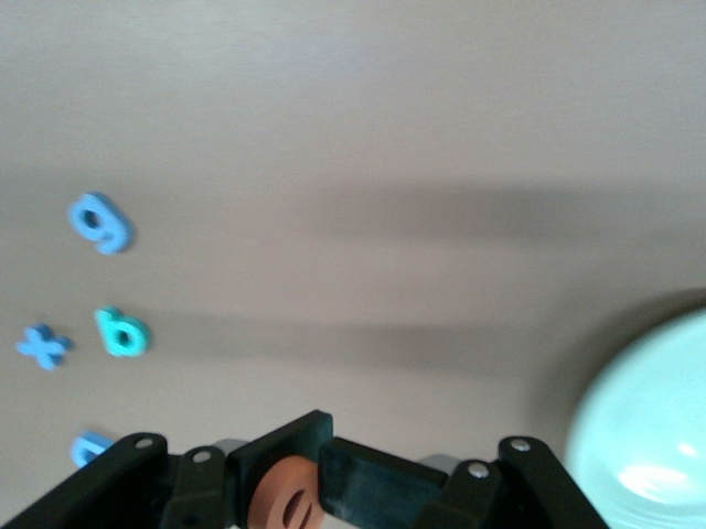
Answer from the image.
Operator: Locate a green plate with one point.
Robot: <650, 431>
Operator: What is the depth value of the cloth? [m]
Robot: No cloth in this image
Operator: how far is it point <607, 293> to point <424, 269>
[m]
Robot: 0.107 metres
